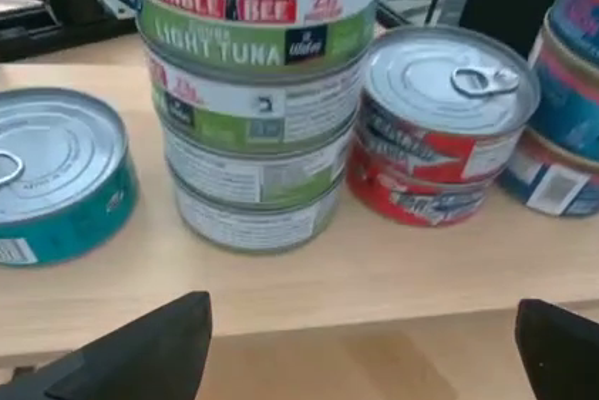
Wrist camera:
hand-frame displacement to the red-labelled tin seen at x=446, y=120 - right: 4 centimetres, up: 3 centimetres, forward: 10 centimetres
the teal-sided tin seen at x=22, y=178 alignment move from the tool axis - left: 13 centimetres, up: 1 centimetre
the teal-sided tin seen at x=22, y=178 depth along approach from the fingertips - 9 centimetres
